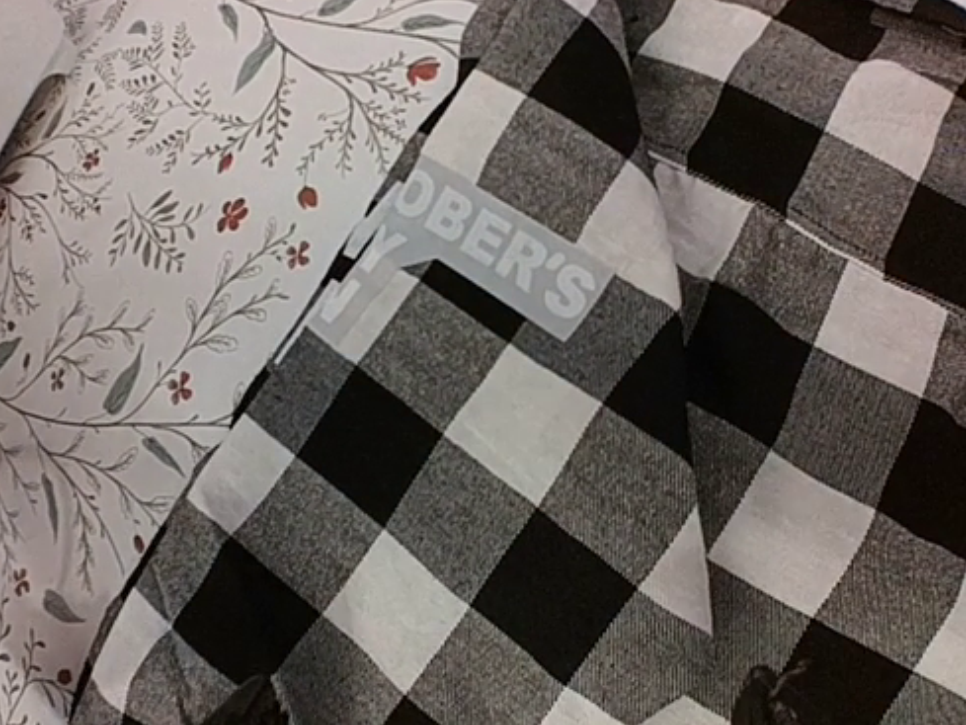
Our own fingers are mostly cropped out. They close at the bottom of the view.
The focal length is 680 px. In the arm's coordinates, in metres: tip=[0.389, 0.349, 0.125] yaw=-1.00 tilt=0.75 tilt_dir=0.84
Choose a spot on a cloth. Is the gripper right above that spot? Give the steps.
Cloth: at (510, 556)
Going straight down, the gripper lands at: (585, 639)
Offset right in the image ~ -0.022 m
Offset up in the image ~ 0.023 m
Image right, in the arm's axes = (cos(yaw), sin(yaw)) = (cos(-1.00), sin(-1.00)) = (0.540, -0.841)
Image up, in the arm's axes = (-sin(yaw), cos(yaw)) = (0.841, 0.540)
Move = offset right * image right + offset up * image up = -0.022 * (0.540, -0.841) + 0.023 * (0.841, 0.540) = (0.007, 0.031) m
New position = tip + move = (0.389, 0.349) + (0.007, 0.031) = (0.396, 0.380) m
Length of the move = sqrt(0.007**2 + 0.031**2) = 0.032 m
Lined up (within 0.02 m)? 0.032 >= 0.02, so no
